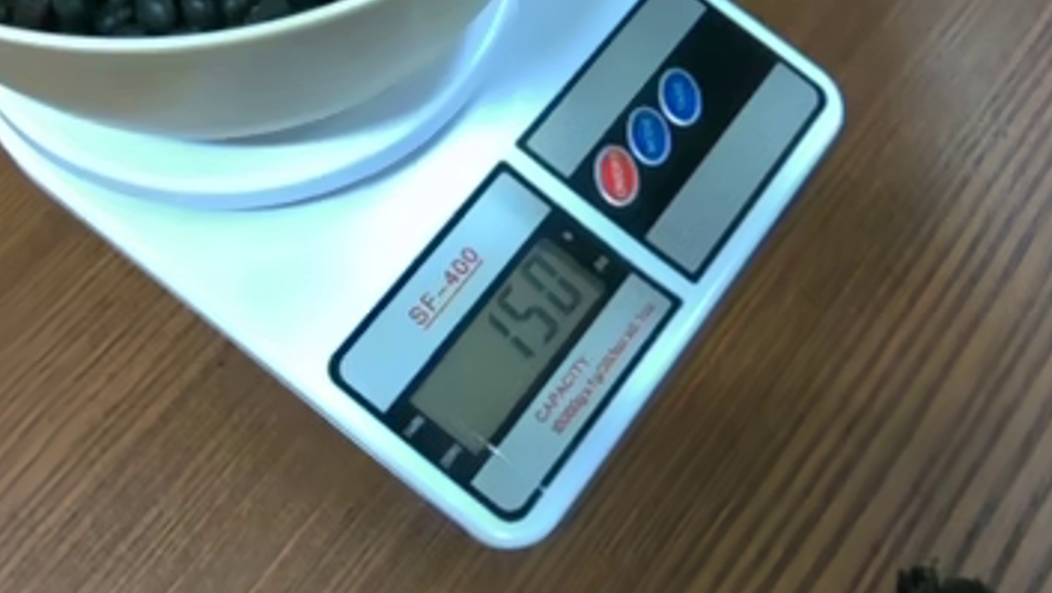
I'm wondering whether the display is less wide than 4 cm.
yes
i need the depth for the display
22.5 cm
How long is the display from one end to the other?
5.0 cm
